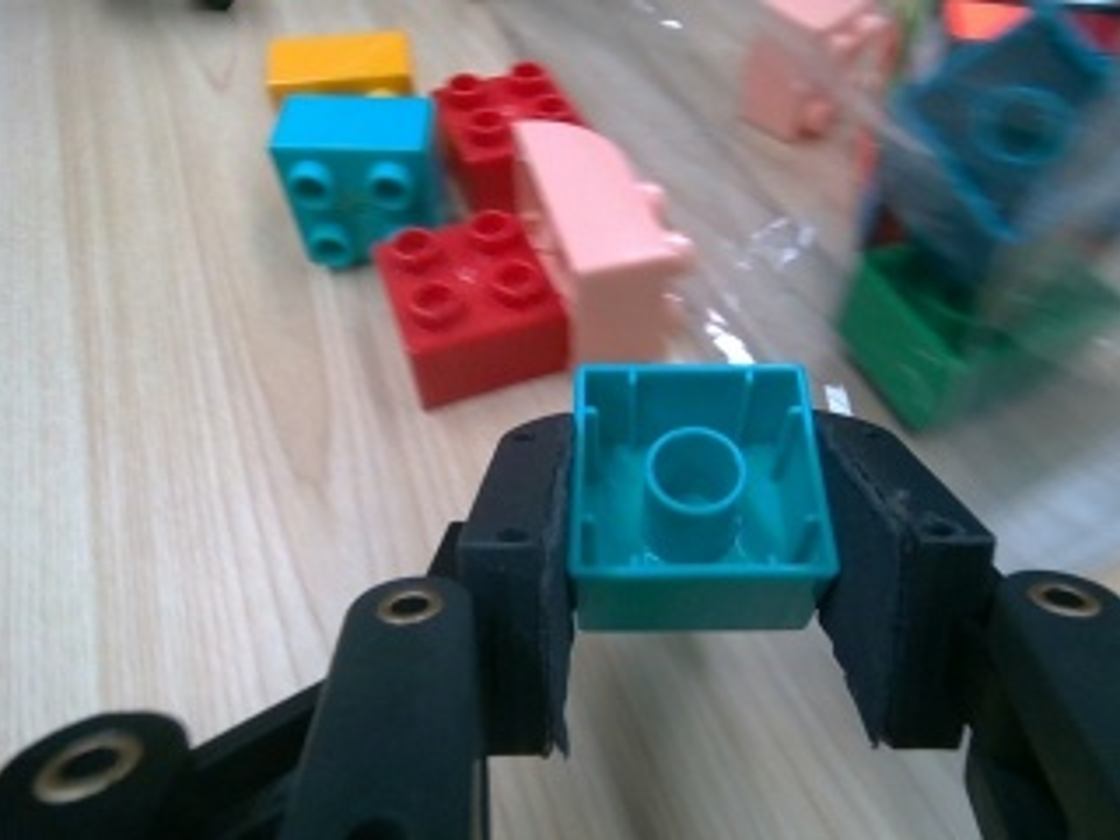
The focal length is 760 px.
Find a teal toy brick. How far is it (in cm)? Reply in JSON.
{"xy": [698, 530], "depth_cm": 8.9}
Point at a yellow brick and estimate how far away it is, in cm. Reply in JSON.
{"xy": [358, 61], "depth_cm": 17.1}
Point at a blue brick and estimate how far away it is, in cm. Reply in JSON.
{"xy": [988, 124], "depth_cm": 12.7}
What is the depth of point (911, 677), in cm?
7.3
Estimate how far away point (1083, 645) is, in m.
0.061
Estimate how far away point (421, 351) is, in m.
0.140
